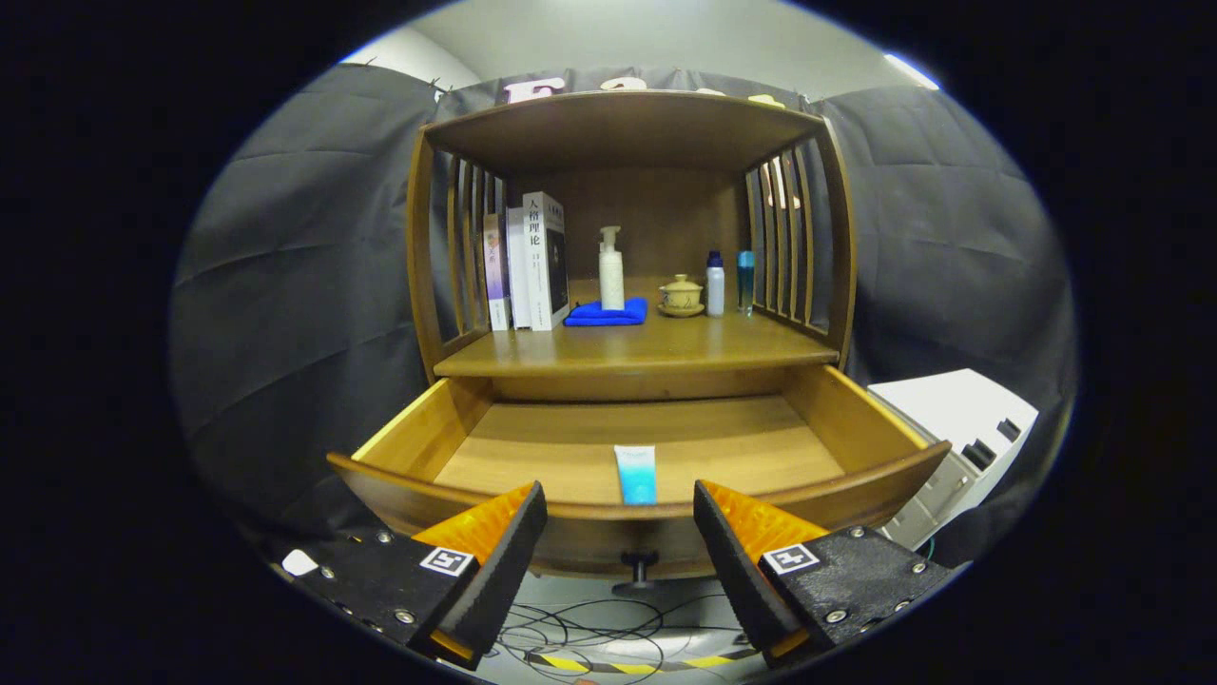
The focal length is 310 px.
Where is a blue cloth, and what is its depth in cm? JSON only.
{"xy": [589, 315], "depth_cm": 53.5}
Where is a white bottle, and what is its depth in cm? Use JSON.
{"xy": [610, 258], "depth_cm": 54.0}
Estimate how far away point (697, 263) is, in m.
0.640
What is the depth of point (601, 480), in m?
0.316
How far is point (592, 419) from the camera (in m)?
0.441
